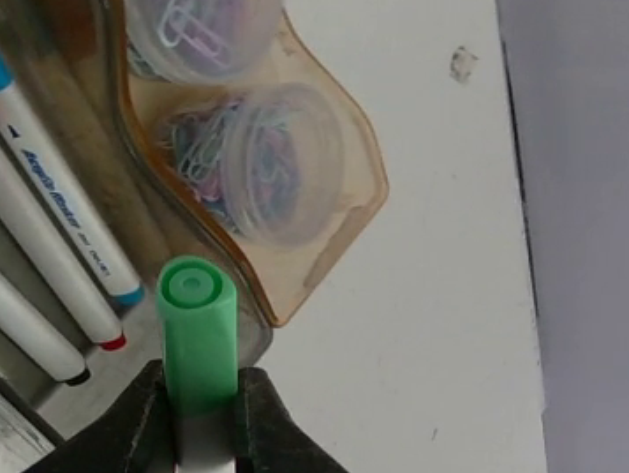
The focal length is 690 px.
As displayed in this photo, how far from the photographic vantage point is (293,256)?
0.829 ft

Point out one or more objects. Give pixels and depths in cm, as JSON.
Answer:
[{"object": "green-capped marker", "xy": [199, 345], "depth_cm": 11.1}, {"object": "amber box", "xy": [358, 207], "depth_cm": 27.3}]

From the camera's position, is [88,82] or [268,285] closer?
[88,82]

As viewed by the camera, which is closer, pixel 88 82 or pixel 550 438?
pixel 88 82

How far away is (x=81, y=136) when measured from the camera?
21.9 centimetres

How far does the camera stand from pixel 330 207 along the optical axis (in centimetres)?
26.6

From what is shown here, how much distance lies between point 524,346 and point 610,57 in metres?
0.27

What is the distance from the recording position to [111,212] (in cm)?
24.2

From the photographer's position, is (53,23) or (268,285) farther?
(268,285)

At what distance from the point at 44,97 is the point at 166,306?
0.14 metres

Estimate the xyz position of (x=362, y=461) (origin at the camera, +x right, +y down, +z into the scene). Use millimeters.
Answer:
(31, 146, 444)

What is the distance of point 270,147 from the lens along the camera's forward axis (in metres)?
0.25

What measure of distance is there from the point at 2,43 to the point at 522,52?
414mm

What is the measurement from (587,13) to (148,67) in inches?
14.51

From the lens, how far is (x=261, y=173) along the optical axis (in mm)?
246

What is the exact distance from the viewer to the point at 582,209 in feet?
1.96

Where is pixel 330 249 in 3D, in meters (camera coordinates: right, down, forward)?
(0.005, 0.005, 0.262)

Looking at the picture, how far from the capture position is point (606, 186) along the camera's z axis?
56.9cm
